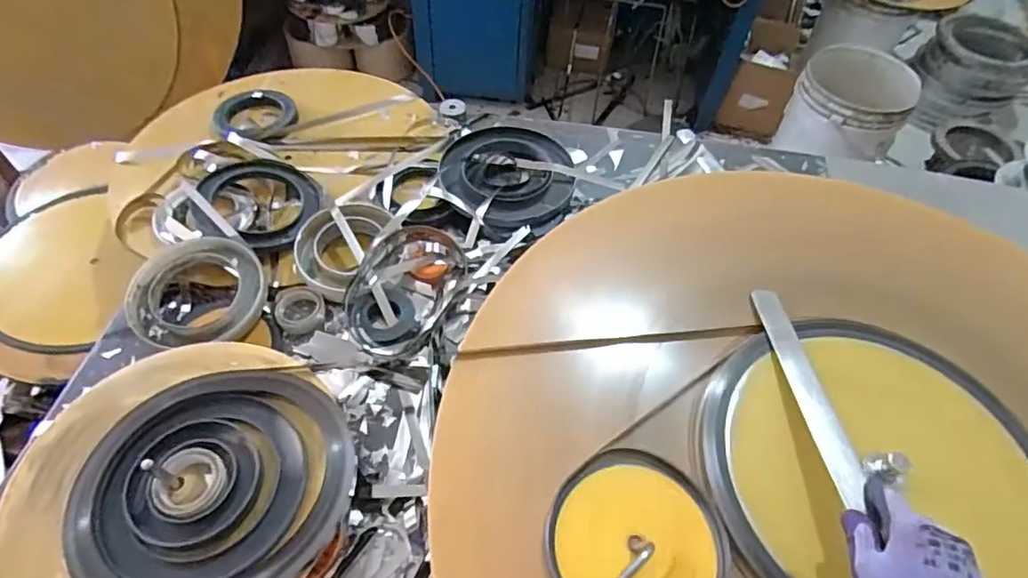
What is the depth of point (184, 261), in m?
0.640
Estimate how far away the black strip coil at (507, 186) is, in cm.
80.8
